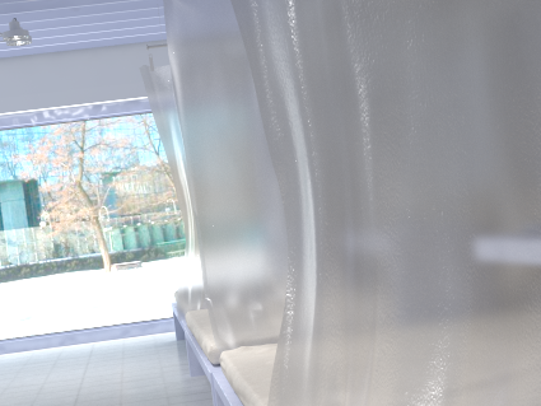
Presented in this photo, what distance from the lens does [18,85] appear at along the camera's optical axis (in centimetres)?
937

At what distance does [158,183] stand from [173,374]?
4634 millimetres

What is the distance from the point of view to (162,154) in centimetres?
1127

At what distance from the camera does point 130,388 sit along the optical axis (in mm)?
6444

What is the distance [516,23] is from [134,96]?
7289 millimetres

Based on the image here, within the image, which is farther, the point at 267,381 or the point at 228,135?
the point at 228,135

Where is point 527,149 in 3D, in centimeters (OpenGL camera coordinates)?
(54, 11, -241)

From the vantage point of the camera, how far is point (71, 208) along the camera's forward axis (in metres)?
11.1

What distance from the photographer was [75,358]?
8426 mm

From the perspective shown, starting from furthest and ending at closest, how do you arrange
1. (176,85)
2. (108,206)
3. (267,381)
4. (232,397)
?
(108,206)
(176,85)
(232,397)
(267,381)

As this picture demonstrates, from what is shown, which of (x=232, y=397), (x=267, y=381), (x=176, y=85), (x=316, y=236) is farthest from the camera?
(x=176, y=85)

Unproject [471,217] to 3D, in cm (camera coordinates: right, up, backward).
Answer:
(42, -3, -235)

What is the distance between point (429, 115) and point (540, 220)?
1.09 feet

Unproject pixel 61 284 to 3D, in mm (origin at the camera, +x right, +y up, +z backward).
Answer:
(-2074, -808, -11115)

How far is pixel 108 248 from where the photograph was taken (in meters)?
11.2

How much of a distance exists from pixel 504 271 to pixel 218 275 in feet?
7.41

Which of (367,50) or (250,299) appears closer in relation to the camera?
(367,50)

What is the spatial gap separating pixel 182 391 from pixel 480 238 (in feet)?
13.0

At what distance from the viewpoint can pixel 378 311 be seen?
237cm

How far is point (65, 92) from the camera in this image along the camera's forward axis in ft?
30.9

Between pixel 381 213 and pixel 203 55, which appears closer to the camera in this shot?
pixel 381 213

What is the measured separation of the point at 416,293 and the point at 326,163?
0.34 meters

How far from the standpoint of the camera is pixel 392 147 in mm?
2369
